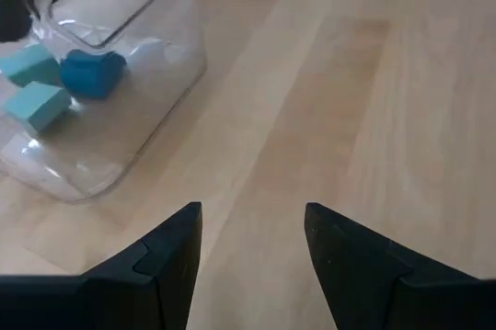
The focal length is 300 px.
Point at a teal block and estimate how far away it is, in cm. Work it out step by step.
Position in the image: (40, 102)
Edge pixels: (18, 121), (57, 87)
Size in pixels = sqrt((57 - 18)**2 + (121 - 87)**2) = 52 px
True size ~ 3.2 cm
Distance = focal length * true size / size in pixels = 300 * 3.2 / 52 = 18.5 cm
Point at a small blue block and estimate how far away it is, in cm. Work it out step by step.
Position in the image: (92, 73)
Edge pixels: (61, 72), (123, 76)
Size in pixels = sqrt((123 - 61)**2 + (76 - 72)**2) = 62 px
True size ~ 4.2 cm
Distance = focal length * true size / size in pixels = 300 * 4.2 / 62 = 20.3 cm
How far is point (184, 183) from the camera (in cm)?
16.4
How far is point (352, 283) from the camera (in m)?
0.074
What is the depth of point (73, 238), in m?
0.153
